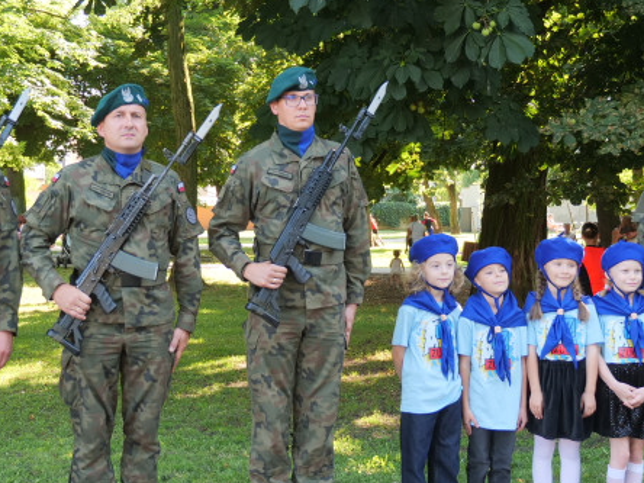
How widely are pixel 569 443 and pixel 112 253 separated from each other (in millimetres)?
2792

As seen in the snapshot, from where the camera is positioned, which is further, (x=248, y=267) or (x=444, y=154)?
(x=444, y=154)

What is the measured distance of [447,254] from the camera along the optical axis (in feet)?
22.7

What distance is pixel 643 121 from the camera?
418 inches

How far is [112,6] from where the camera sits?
13.0 m

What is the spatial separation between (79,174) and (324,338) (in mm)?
1546

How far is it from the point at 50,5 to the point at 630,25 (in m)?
21.3

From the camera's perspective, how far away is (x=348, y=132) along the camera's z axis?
21.2ft

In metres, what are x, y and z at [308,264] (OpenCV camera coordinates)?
(-0.07, 0.12, 6.63)

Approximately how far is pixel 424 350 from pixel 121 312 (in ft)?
5.53

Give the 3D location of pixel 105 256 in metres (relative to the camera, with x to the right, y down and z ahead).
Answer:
(-1.10, 0.07, 6.31)

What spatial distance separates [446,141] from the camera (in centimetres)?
1158

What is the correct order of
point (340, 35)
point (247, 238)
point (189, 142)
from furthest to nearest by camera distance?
point (247, 238) > point (340, 35) > point (189, 142)

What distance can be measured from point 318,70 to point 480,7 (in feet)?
5.31

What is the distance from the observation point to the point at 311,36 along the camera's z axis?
10438 millimetres

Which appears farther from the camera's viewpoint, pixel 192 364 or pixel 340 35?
pixel 192 364

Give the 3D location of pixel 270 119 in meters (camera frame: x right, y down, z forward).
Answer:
(-0.46, -1.09, 11.10)

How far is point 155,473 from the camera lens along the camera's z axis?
649 centimetres

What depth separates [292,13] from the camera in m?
10.8

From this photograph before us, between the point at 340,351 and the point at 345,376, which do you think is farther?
the point at 345,376

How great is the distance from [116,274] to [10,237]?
1.87 feet

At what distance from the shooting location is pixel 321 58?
11.2 meters

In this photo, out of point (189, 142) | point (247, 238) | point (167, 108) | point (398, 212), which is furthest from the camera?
point (398, 212)
